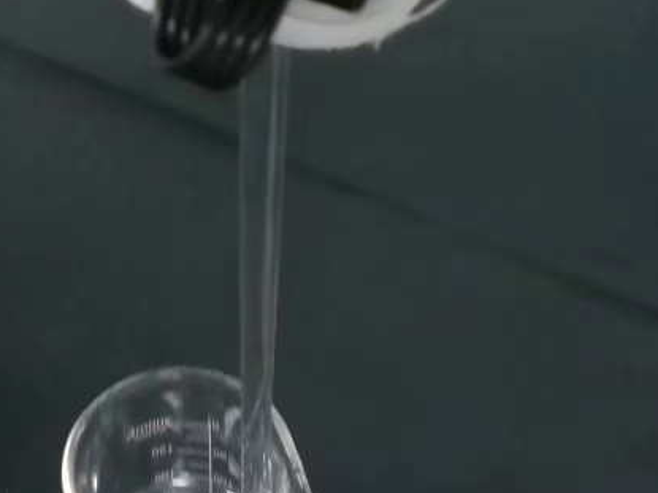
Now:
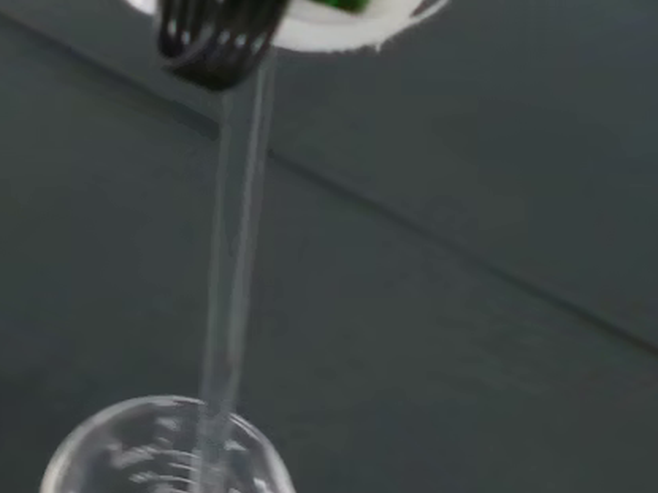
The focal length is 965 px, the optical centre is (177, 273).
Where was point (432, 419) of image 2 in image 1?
[443, 389]
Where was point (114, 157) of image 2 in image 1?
[127, 167]
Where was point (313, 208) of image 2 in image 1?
[319, 200]
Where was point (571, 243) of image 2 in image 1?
[572, 214]
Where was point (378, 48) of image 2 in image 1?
[377, 45]
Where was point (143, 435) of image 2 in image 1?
[158, 408]
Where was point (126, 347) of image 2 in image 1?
[146, 342]
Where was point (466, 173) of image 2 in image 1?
[466, 156]
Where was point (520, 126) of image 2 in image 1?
[517, 107]
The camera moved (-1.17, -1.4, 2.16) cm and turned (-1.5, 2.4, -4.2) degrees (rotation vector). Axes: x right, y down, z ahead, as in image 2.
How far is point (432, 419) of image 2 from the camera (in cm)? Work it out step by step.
Same point in image 1: (443, 389)
Lens distortion: small
With the camera's turn undone = (443, 389) rotated by (1.5, -2.4, 4.2) degrees = (391, 380)
Shift in x = 391 - 432 = -41 px
Pixels from centre = 391 - 177 = 214 px
Depth = (focal length × move right - pixels from centre × move ahead) / shift = (965 × (-1.17) - 214 × 2.16) / (-41) = (-1129.05 - 462.24) / (-41) = -1591.29 / (-41) = 38.8 cm
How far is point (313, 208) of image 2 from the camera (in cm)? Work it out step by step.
Same point in image 1: (319, 200)
Lens distortion: small
With the camera's turn undone = (319, 200) rotated by (1.5, -2.4, 4.2) degrees = (284, 184)
Shift in x = 284 - 313 = -29 px
Pixels from centre = 284 - 177 = 107 px
Depth = (focal length × move right - pixels from centre × move ahead) / shift = (965 × (-1.17) - 107 × 2.16) / (-29) = (-1129.05 - 231.12) / (-29) = -1360.17 / (-29) = 46.9 cm
